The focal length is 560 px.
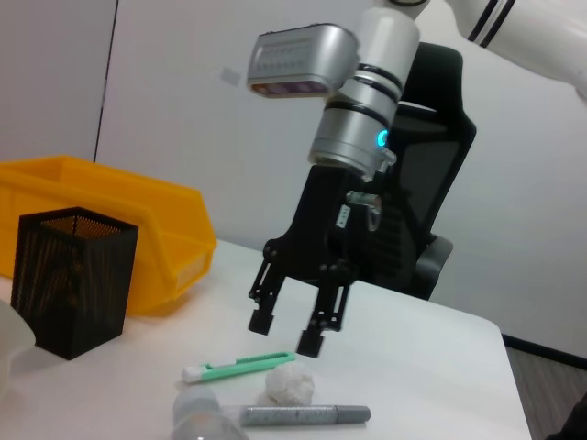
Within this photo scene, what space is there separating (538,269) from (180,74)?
6.705 feet

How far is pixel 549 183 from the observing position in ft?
7.644

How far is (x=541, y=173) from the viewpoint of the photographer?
232.1cm

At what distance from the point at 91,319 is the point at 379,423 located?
263 mm

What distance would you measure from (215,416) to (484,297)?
2.326 metres

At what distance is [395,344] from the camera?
0.652m

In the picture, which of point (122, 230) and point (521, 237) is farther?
point (521, 237)

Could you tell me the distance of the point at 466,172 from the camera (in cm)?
235.7

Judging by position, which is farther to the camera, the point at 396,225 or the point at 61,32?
the point at 396,225

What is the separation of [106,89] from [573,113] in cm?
199.2

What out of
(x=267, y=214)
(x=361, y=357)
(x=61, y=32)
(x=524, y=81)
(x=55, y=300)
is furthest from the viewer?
(x=524, y=81)

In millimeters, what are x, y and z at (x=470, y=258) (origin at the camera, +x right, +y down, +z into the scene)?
(796, 161, 2444)

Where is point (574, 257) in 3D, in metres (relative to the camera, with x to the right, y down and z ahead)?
(1.226, 0.150, 2.407)

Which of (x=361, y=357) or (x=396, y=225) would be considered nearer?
(x=361, y=357)

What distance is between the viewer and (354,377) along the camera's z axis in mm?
553

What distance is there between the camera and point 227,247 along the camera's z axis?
870 millimetres

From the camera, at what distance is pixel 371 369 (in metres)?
0.576

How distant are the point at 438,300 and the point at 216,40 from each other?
192.3 centimetres

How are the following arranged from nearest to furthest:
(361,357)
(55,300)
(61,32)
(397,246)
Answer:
(55,300) → (361,357) → (61,32) → (397,246)

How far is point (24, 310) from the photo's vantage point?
1.577 ft

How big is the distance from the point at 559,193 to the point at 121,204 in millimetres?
2215

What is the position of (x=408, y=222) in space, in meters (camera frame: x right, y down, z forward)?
(0.365, 0.001, 1.679)

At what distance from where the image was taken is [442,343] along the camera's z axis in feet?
2.251
